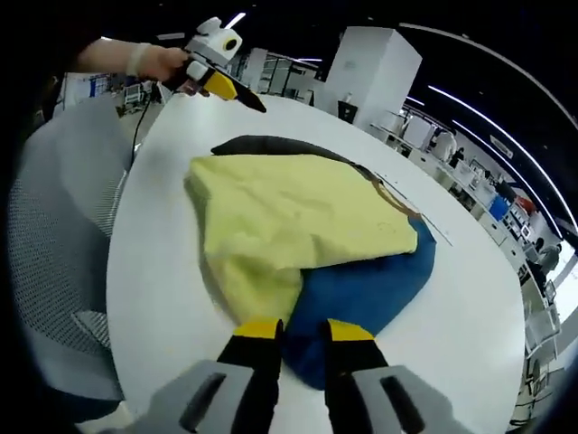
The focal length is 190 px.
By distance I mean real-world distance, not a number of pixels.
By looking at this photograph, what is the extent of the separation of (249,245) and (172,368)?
0.12m

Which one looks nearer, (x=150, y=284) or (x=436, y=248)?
(x=150, y=284)

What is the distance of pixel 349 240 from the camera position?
0.685 ft

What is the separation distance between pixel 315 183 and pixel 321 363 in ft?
0.83

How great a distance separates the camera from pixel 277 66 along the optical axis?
4.05m

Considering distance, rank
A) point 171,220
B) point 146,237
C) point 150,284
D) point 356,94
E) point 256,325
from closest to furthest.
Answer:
point 256,325, point 150,284, point 146,237, point 171,220, point 356,94

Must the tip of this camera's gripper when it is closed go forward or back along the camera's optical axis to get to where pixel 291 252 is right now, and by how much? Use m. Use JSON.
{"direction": "forward", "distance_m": 0.027}

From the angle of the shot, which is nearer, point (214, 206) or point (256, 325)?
point (256, 325)

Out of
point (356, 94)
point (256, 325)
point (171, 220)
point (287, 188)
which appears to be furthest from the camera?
point (356, 94)

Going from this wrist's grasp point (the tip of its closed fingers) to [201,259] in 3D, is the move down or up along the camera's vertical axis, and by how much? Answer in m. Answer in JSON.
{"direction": "up", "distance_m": 0.028}

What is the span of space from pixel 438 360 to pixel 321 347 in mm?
154

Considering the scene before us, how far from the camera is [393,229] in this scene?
278 millimetres

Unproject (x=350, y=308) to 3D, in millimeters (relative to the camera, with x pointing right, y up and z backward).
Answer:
(45, -68, -152)

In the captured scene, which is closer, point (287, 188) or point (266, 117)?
point (287, 188)

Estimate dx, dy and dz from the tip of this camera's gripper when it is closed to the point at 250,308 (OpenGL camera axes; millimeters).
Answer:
(-48, -4, -5)

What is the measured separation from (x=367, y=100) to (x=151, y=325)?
9.977 feet

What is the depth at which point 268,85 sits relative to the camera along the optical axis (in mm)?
4453

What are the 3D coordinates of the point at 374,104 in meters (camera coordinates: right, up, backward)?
(1.126, 1.895, -2.257)

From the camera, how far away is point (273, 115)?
675mm

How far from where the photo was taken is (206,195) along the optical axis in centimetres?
18.8

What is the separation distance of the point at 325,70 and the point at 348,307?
3707 mm

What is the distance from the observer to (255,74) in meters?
4.08

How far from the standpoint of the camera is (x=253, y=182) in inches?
10.02

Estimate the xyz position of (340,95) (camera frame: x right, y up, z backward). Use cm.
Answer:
(65.3, 212.9, -241.4)

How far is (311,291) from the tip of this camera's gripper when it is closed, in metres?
0.03

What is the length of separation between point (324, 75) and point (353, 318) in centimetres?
366.2

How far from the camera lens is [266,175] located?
0.27 metres
